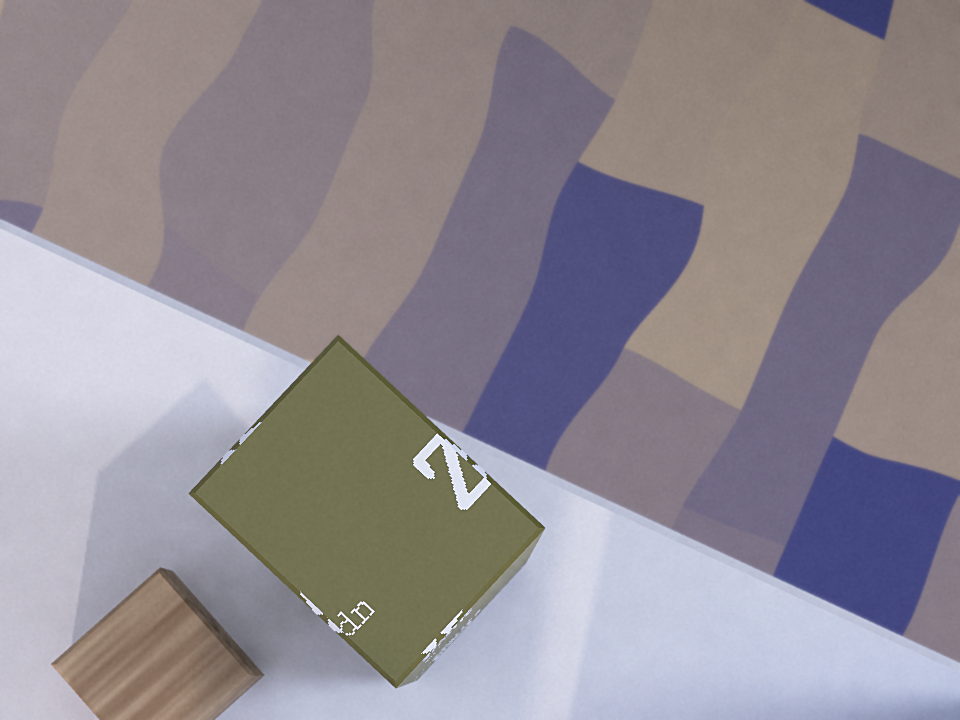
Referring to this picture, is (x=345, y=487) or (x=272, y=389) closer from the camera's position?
(x=345, y=487)

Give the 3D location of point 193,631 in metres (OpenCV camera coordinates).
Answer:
(-0.058, 0.055, 0.647)

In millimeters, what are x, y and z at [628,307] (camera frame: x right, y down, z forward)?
(66, -23, 1436)

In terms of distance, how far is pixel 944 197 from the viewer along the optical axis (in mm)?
1441

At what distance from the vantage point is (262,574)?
677 mm

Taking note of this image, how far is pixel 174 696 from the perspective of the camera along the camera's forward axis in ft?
2.118

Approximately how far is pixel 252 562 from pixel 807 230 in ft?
2.602

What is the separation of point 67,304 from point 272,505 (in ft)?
0.664

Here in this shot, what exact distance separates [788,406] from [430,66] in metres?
0.222

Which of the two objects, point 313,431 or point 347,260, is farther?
point 347,260

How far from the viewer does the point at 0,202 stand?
1.440m

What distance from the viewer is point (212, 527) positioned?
67.8 cm

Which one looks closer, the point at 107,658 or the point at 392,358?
the point at 107,658

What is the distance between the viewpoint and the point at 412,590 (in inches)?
19.28

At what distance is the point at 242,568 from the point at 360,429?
0.191 m

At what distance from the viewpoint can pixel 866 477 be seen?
1429mm

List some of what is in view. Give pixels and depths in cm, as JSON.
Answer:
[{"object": "cube", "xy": [158, 658], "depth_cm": 64.6}]

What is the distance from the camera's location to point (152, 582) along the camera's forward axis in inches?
25.49
